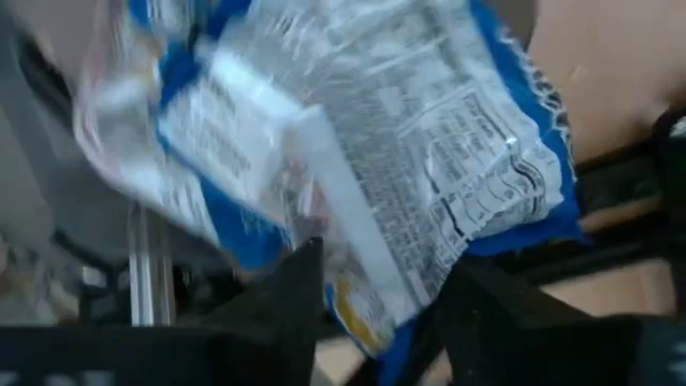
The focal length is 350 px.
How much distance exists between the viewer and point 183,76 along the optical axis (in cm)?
11.1

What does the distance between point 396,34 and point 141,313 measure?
0.227 m

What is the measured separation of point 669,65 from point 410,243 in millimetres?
176

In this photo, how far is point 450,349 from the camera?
3.38 inches

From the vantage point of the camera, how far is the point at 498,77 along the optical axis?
0.090m

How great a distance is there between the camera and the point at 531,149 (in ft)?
0.288

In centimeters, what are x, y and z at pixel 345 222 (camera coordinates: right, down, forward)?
(0.1, 0.8, 9.2)

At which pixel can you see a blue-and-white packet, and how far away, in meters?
[428, 140], 0.089 meters

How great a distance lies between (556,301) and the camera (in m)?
0.065

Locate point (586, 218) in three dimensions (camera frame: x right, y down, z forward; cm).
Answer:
(13.6, 1.4, 19.2)

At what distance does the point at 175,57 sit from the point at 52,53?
154mm

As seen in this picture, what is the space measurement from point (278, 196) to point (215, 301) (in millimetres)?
209

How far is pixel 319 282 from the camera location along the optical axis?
8.1 cm

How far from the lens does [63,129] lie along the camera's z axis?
0.744 ft

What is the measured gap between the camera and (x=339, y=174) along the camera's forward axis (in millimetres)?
92

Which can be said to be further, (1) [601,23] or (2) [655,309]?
(2) [655,309]

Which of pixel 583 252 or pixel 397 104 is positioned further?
pixel 583 252

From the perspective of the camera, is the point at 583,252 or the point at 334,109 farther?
the point at 583,252
